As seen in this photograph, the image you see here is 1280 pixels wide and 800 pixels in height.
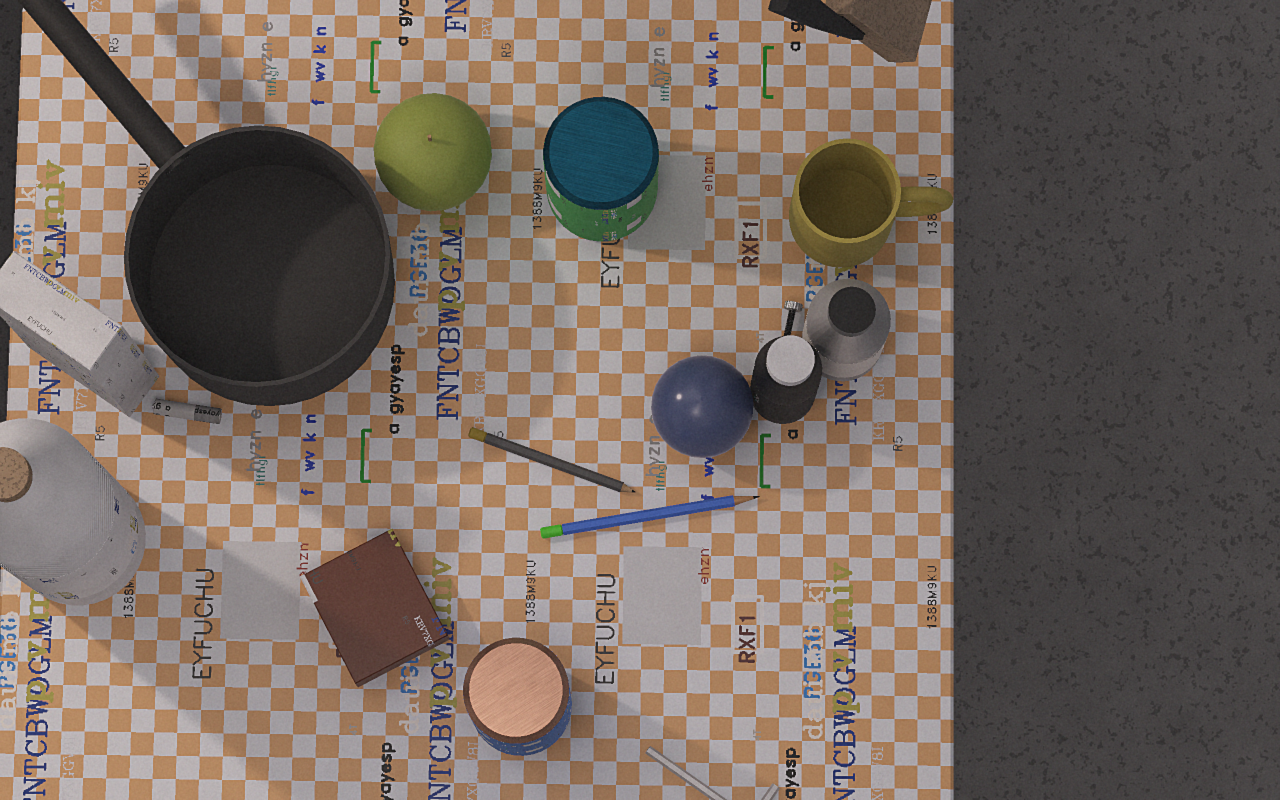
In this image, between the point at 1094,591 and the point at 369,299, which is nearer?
the point at 369,299

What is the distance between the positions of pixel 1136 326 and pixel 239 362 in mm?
1042

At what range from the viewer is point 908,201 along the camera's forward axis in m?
2.482

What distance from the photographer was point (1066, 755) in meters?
3.249

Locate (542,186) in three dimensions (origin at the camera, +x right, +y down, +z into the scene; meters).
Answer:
(-0.065, -0.142, 2.552)

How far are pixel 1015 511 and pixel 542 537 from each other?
862 mm

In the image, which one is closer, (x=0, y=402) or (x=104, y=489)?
(x=104, y=489)

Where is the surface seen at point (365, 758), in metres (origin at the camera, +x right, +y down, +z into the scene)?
(-0.178, 0.233, 2.492)

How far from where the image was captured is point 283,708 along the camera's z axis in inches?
98.30

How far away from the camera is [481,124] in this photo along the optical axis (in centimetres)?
250.7

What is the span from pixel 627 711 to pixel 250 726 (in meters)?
0.245

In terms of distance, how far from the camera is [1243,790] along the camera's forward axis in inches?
127.73

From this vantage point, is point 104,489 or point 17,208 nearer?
point 104,489

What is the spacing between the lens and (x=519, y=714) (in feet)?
7.792

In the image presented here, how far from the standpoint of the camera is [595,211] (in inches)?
96.35

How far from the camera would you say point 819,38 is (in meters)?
2.569

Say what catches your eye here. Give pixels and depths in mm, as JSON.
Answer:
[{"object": "mug", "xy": [853, 202], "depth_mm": 2547}, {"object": "pencil", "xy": [643, 515], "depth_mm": 2511}]

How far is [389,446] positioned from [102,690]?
24.5cm
